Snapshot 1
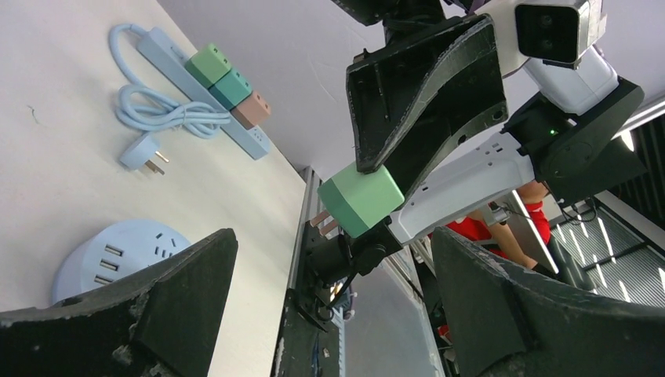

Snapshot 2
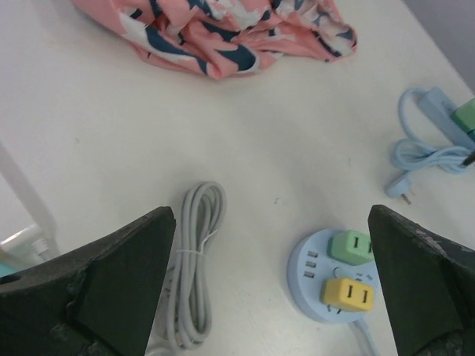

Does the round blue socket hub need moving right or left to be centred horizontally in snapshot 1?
Right.

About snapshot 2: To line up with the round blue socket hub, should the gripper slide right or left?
Right.

